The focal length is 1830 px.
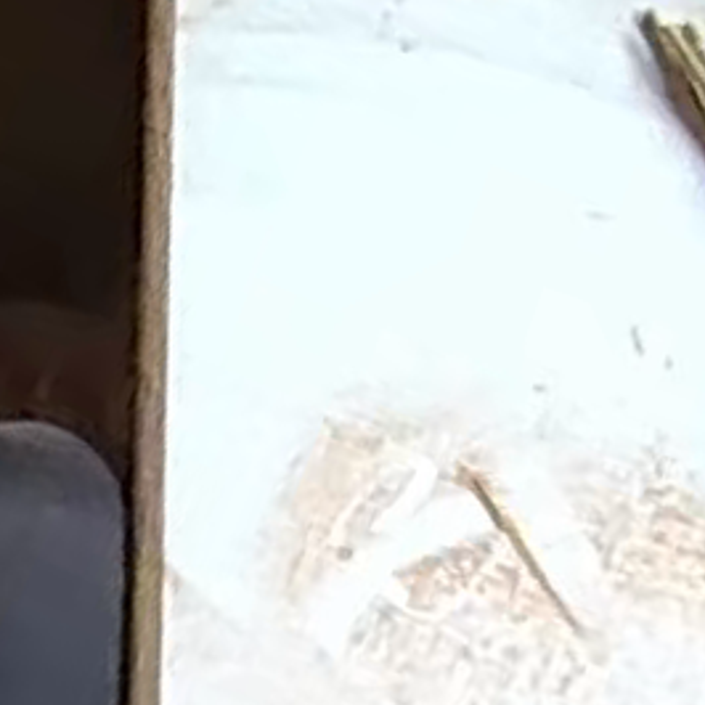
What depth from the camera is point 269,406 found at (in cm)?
44.4

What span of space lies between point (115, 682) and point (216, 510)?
0.148 feet

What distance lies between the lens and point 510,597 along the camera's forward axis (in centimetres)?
42.4

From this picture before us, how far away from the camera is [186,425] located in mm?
441

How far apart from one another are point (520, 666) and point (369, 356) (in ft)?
0.277

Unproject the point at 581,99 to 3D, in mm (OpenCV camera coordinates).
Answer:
(61, -68, 484)

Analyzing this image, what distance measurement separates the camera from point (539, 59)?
0.489 meters

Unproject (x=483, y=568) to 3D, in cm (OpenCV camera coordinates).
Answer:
(3.1, 5.0, 42.7)

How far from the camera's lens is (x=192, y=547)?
0.430 m

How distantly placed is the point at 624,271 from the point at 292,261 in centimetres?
8.4

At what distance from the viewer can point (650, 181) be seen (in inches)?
18.58

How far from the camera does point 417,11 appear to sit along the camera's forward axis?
496mm

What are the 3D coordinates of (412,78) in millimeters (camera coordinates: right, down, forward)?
(16, -74, 487)

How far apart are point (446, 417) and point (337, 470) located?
0.029 meters

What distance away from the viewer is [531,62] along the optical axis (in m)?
0.489

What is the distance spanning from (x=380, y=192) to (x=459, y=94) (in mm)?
38

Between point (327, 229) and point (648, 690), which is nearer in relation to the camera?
point (648, 690)

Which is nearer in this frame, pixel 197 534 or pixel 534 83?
pixel 197 534

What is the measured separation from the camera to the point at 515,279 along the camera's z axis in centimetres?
46.1

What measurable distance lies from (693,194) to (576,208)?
31 millimetres

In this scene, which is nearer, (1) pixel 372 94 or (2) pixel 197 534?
(2) pixel 197 534
